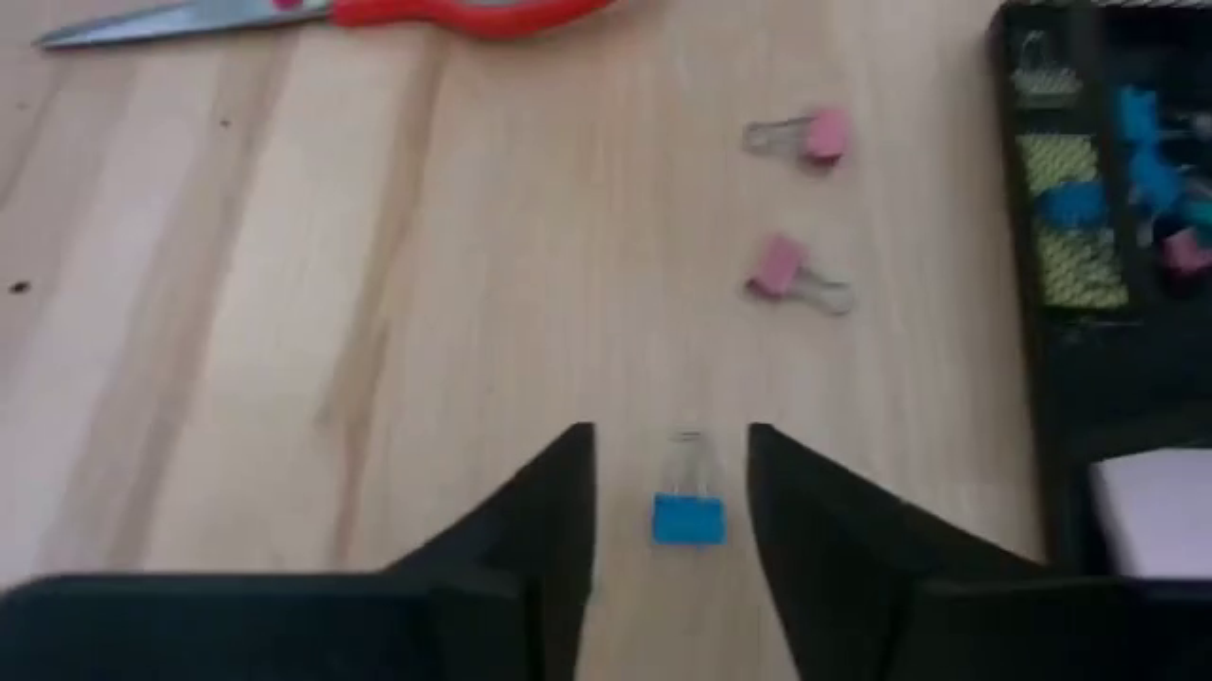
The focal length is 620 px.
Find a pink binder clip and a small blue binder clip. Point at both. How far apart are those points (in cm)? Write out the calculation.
Pink binder clip: pixel (784, 280), depth ≈ 14.9 cm
Small blue binder clip: pixel (688, 507), depth ≈ 13.4 cm
Offset in the image plane ≈ 5.7 cm
Depth offset = 14.9 − 13.4 = 1.5 cm
Straight-line distance = √(offset in the image plane² + depth offset²) = √(5.7² + 1.5²) = 5.9 cm
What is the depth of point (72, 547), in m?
0.140
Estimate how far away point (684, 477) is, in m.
0.138
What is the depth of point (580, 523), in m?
0.084
